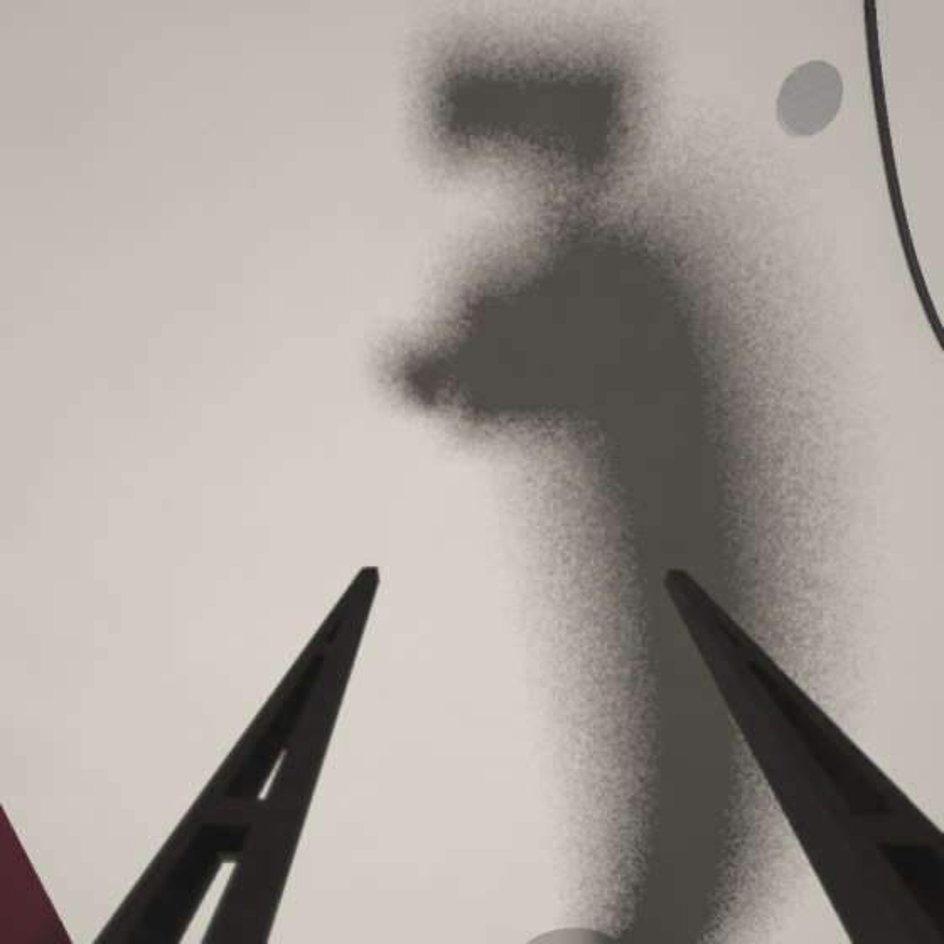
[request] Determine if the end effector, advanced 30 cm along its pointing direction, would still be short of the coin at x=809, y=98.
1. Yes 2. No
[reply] 2
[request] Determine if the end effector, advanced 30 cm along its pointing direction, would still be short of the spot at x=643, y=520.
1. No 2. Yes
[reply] 1
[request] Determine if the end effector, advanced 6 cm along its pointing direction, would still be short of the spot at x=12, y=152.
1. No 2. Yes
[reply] 2
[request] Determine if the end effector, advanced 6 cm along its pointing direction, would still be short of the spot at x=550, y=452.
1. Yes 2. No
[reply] 1
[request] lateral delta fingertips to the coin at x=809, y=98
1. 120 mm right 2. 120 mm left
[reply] 1
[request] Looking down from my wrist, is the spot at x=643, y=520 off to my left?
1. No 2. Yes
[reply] 1
